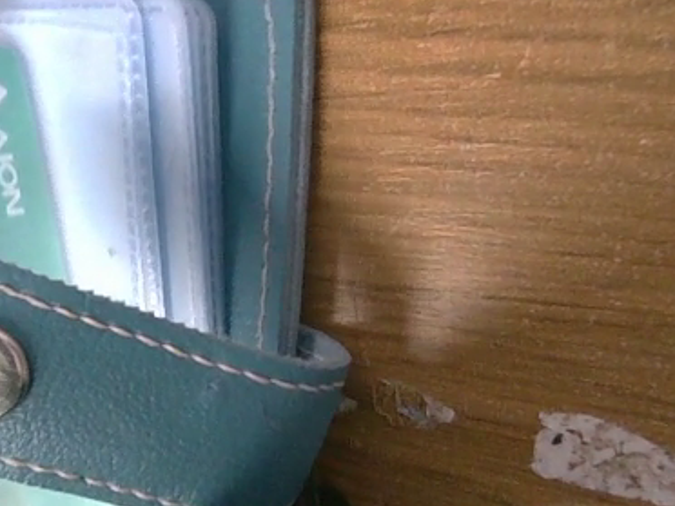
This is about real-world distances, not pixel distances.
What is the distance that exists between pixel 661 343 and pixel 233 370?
0.132ft

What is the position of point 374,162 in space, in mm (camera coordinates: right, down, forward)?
(4, -10, 77)

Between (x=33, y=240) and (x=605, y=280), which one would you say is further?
(x=33, y=240)

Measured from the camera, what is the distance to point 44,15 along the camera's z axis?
8.2 cm

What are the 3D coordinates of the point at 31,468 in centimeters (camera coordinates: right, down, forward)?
(-3.0, 2.2, 6.7)

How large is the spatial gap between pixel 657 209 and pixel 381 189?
0.03 meters

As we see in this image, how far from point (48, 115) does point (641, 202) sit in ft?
0.21

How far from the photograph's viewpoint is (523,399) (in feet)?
0.25

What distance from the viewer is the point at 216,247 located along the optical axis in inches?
3.30

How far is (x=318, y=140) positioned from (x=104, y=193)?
27 mm

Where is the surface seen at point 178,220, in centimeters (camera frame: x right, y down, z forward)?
(-1.9, -0.4, 8.3)

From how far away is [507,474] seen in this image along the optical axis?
79 mm

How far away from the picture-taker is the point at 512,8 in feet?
0.22

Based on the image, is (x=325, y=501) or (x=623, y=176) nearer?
(x=623, y=176)

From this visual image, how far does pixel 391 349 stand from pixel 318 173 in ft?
0.07

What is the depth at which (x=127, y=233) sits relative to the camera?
8.4 centimetres

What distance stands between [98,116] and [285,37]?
0.079 ft

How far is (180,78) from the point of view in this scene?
79 millimetres

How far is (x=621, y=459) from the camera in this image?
0.07m

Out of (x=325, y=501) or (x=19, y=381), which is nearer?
(x=19, y=381)

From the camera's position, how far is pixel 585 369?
71mm
